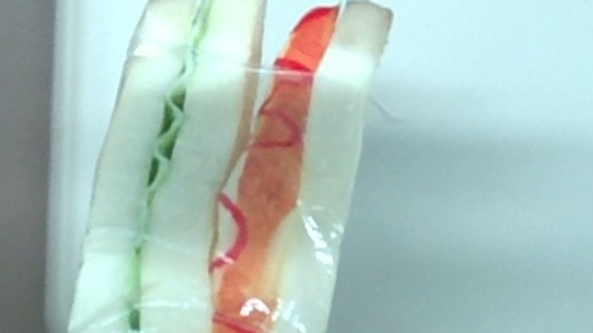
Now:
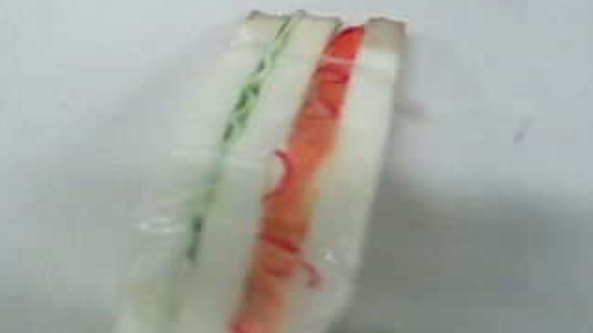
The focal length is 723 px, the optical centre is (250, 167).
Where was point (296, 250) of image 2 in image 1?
moved
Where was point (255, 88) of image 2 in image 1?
moved
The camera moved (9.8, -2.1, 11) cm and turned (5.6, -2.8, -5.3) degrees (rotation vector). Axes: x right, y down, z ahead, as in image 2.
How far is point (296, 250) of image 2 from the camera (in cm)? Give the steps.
In image 1: it moved, so can't triangulate
Depth by eye ≈ 15.9 cm
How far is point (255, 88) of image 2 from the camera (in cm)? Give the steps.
In image 1: it moved, so can't triangulate
Depth by eye ≈ 17.8 cm
